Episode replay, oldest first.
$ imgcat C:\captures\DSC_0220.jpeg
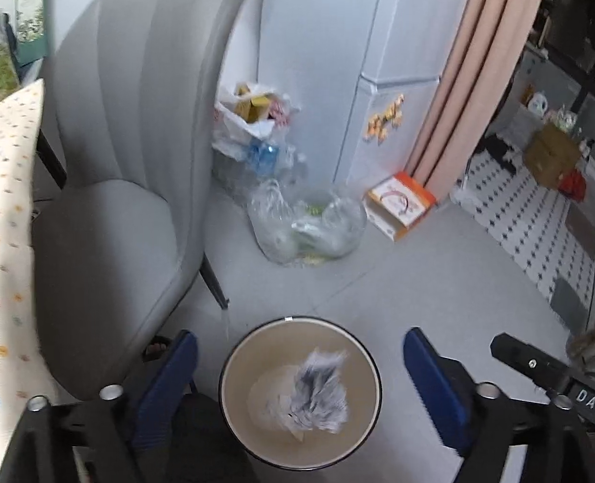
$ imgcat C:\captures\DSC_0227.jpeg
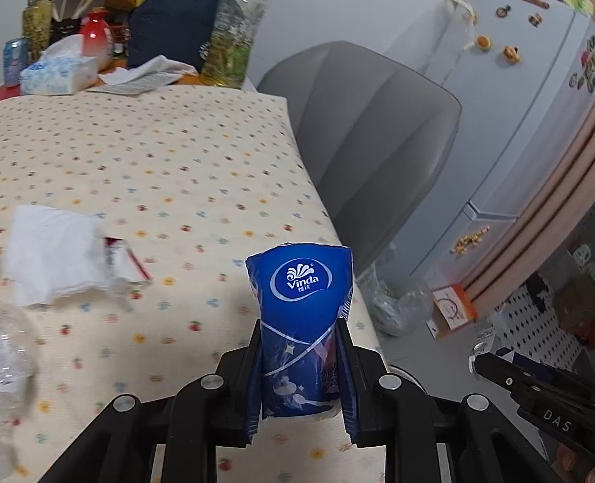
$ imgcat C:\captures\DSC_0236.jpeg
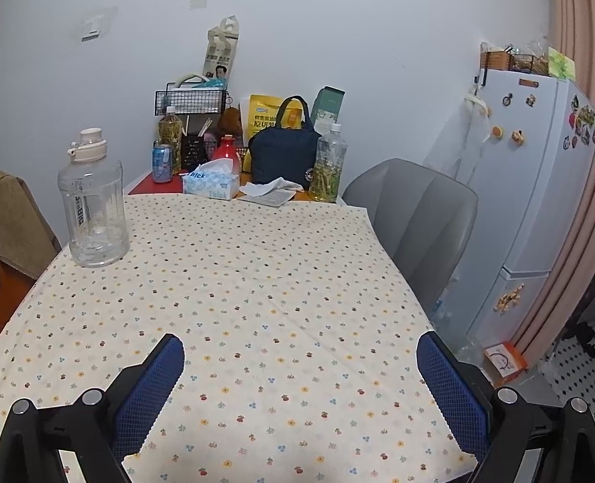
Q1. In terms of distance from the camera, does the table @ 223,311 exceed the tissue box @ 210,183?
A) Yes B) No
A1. B) No

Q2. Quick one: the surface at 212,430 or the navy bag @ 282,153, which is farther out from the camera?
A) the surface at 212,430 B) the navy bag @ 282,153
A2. B) the navy bag @ 282,153

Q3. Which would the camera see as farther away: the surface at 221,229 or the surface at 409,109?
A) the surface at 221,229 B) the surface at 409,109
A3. B) the surface at 409,109

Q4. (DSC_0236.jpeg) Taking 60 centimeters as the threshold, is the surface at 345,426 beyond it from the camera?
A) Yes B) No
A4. B) No

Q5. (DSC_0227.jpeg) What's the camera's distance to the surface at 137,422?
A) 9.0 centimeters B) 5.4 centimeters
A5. B) 5.4 centimeters

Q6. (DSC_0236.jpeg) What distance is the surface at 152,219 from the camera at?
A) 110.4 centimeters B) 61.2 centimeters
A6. B) 61.2 centimeters

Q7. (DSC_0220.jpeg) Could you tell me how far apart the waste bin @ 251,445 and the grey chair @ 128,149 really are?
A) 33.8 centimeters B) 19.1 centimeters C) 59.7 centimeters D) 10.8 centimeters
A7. C) 59.7 centimeters

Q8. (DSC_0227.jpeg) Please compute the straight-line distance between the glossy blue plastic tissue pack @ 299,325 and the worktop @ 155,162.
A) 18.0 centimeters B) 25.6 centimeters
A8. B) 25.6 centimeters

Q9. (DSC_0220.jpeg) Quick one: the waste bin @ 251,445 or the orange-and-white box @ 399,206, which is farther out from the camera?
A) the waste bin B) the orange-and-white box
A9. B) the orange-and-white box

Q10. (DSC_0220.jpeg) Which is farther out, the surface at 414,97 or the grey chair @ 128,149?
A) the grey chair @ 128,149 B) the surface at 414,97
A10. B) the surface at 414,97

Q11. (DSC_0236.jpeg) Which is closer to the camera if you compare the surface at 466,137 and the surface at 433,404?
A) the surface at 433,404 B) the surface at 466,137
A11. A) the surface at 433,404

